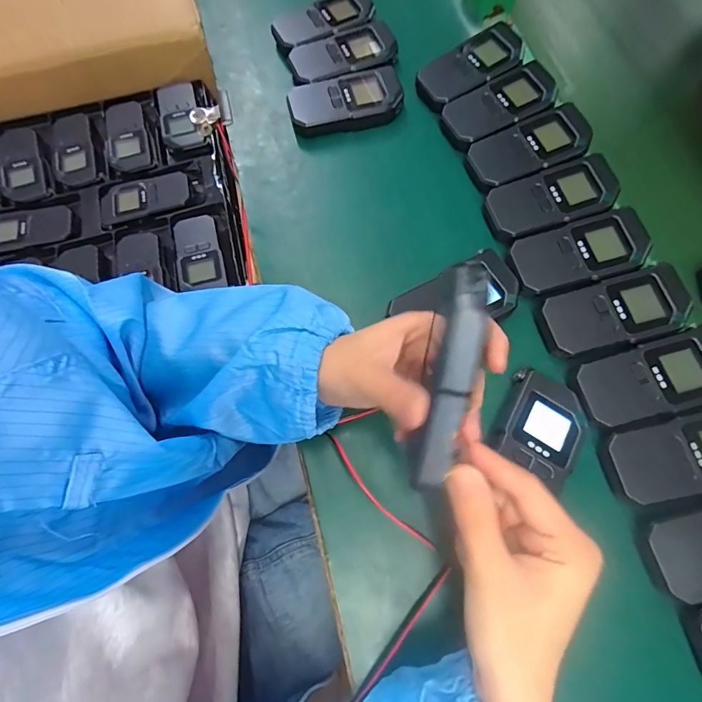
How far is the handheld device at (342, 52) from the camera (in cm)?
43.7
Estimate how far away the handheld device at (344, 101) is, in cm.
41.8
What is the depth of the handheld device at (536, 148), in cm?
39.2
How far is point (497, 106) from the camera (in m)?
0.396
